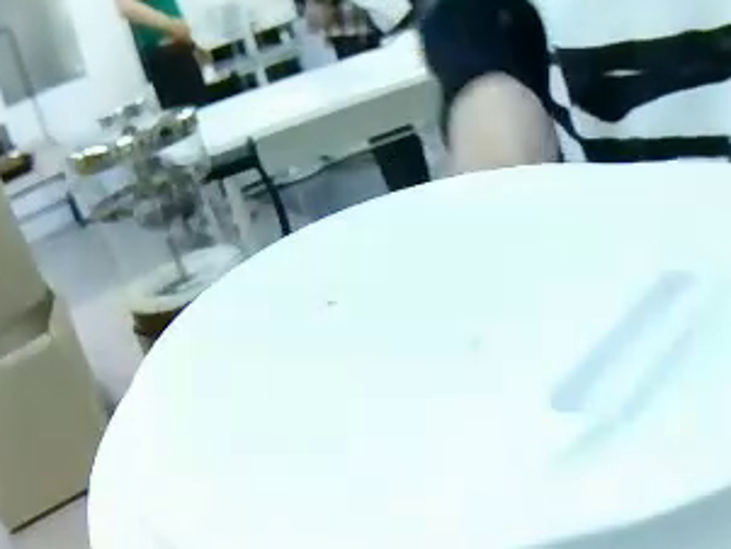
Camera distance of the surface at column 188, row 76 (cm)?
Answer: 432.0
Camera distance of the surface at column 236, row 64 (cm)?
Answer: 520.9
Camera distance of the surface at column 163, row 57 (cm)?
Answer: 425.9
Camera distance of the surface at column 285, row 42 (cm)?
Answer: 534.7
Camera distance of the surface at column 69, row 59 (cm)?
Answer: 605.6
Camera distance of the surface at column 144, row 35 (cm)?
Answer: 418.8
